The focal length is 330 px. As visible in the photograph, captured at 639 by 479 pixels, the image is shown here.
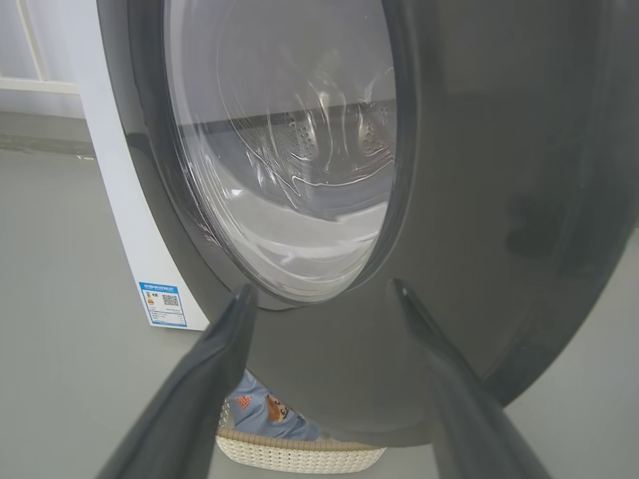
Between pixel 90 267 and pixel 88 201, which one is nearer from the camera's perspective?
pixel 90 267

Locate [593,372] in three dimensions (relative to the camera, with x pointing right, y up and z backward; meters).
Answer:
(0.547, -0.268, -0.631)

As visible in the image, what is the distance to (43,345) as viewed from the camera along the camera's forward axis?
1.927 ft

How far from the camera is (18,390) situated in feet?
1.70

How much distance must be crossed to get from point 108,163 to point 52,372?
0.38 meters

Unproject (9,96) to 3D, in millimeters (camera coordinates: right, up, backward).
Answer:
(-1093, 506, -1135)

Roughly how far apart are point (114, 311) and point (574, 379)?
2.984 ft

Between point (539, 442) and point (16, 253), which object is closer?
point (539, 442)

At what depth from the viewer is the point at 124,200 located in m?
0.47

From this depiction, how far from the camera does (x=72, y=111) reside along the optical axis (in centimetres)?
116.1

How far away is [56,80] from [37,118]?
0.22m

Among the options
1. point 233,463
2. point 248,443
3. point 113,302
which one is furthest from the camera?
point 113,302

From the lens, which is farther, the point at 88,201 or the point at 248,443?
the point at 88,201

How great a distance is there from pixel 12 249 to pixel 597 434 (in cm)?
126.4

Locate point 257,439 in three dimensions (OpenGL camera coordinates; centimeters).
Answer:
(-6.7, -21.8, -36.4)

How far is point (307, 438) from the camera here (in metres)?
0.46

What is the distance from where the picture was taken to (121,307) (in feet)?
2.21

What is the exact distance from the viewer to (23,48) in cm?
101.1

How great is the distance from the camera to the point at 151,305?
0.58 meters

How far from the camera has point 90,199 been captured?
99.3 cm

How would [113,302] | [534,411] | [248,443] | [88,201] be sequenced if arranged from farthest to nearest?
[88,201] > [113,302] > [534,411] > [248,443]

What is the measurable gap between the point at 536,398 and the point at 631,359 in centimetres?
28.6

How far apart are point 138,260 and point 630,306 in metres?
1.13
